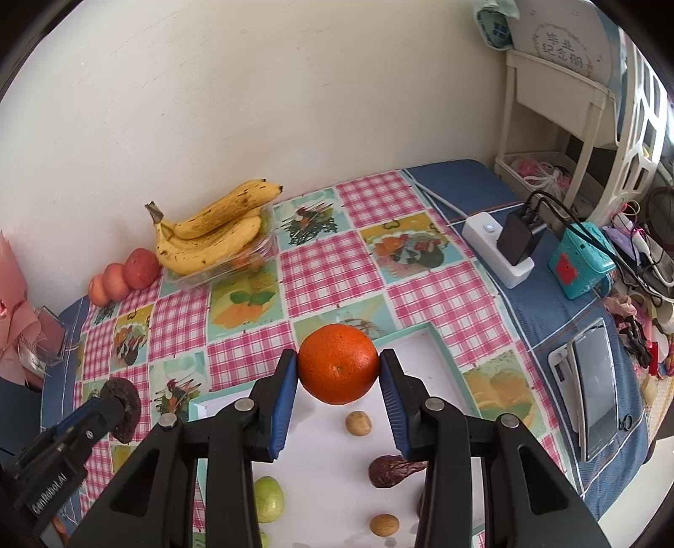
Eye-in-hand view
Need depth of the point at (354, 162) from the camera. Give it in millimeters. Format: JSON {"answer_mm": 435}
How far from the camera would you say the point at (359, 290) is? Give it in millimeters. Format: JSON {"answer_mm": 317}
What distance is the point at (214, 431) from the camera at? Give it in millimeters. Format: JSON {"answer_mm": 60}
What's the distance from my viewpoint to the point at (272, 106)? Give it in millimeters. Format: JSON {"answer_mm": 319}
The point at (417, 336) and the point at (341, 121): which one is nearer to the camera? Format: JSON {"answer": "point at (417, 336)"}
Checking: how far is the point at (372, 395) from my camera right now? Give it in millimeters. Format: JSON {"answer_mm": 252}
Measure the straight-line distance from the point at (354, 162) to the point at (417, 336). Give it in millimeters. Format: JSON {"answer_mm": 334}
